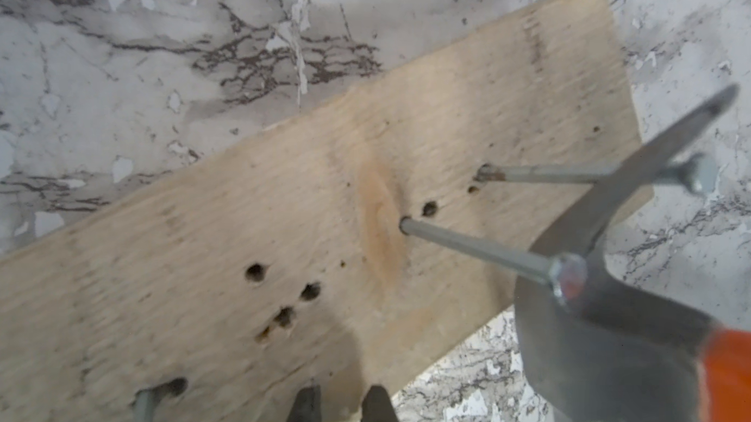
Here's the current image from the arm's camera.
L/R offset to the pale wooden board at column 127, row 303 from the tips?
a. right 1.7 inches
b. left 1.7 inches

b

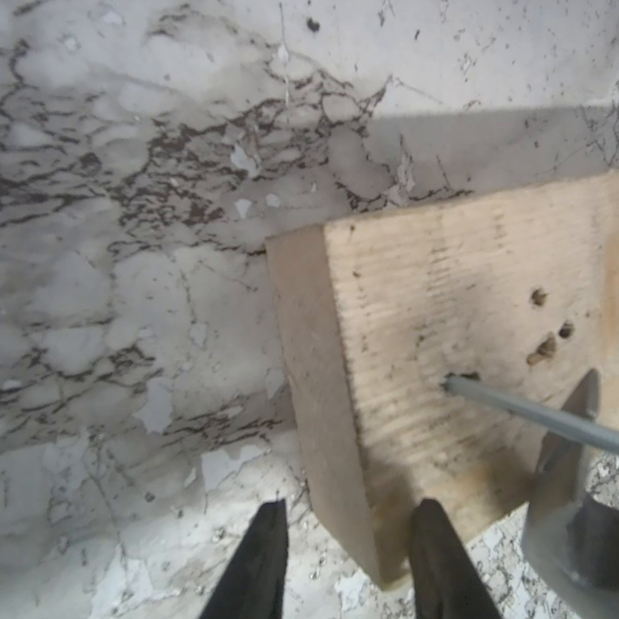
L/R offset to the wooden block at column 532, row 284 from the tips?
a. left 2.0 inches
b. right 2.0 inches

b

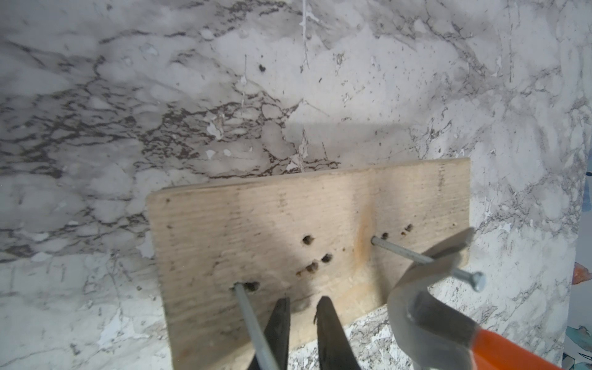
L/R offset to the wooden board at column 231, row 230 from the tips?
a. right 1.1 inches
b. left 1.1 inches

b

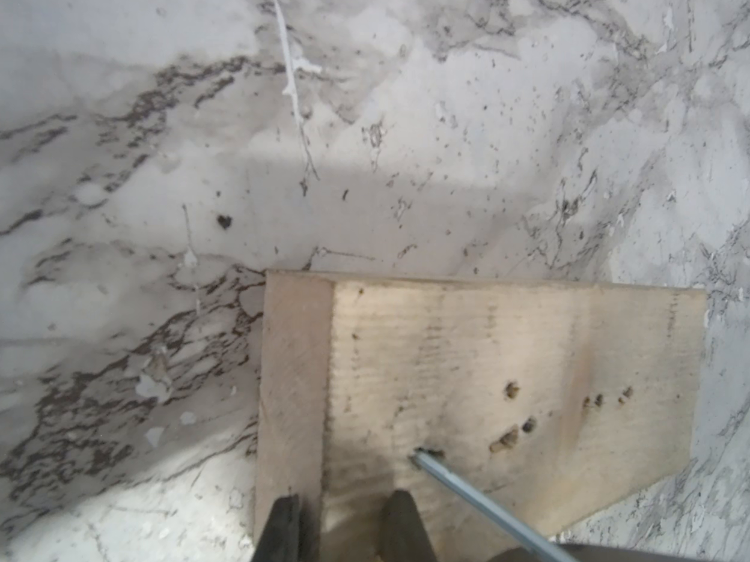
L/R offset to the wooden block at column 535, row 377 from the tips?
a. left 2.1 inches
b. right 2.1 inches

b

